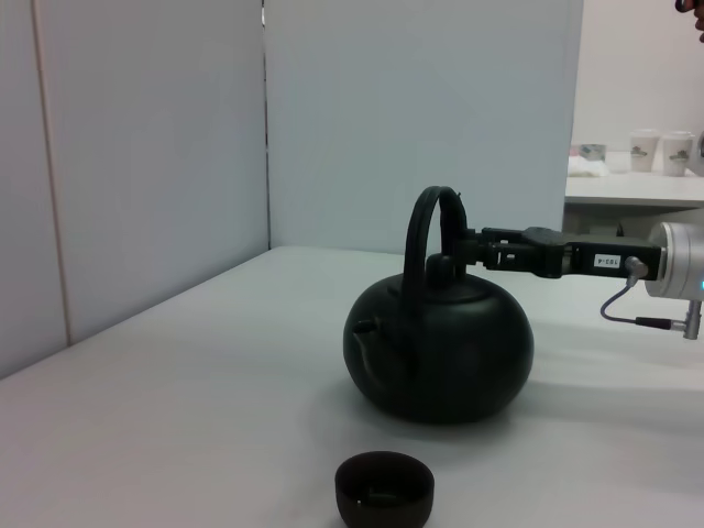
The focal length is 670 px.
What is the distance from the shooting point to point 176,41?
71.3 cm

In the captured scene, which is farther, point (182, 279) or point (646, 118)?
point (646, 118)

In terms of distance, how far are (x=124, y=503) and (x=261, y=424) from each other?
111mm

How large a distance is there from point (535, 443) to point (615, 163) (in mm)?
1998

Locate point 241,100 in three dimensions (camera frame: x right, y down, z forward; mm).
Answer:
(-131, -212, 858)

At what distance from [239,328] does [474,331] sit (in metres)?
0.29

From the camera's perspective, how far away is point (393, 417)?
472 millimetres

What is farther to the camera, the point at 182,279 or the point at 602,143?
the point at 602,143

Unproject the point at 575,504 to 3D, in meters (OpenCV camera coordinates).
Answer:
(0.128, 0.132, 0.375)

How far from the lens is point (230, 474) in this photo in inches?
15.89

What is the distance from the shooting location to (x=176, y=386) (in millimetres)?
522

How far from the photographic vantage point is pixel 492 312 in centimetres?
44.0

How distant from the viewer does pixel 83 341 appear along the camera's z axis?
617 mm

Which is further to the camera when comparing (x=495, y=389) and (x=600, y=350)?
(x=600, y=350)

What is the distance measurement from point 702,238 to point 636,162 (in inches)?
72.93

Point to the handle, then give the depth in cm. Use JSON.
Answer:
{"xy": [424, 220], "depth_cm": 43.2}

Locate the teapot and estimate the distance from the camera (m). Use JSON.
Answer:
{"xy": [440, 347], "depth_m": 0.424}

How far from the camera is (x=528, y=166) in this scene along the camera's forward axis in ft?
2.75

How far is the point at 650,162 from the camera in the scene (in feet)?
6.94

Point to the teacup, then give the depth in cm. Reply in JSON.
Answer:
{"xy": [384, 488], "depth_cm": 37.0}
